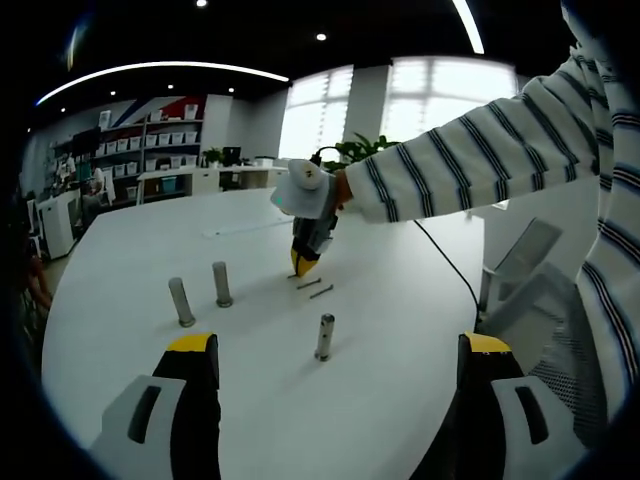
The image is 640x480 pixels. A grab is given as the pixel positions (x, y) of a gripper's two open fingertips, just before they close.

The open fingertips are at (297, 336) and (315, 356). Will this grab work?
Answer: No

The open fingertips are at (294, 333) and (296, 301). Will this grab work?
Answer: No

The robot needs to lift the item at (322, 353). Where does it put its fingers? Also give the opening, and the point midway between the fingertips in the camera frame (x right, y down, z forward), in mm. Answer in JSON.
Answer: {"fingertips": [[311, 342], [337, 332]], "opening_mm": 33, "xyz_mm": [-10, 97, 206]}

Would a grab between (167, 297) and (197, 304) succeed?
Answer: Yes

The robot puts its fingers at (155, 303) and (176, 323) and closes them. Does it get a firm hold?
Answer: No

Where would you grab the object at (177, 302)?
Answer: [[167, 305], [194, 297]]

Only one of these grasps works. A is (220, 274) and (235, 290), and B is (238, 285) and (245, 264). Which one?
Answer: A

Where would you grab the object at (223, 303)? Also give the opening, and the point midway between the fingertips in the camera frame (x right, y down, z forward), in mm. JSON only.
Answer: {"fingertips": [[207, 286], [235, 282]], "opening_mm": 41, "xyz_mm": [-156, 55, 259]}

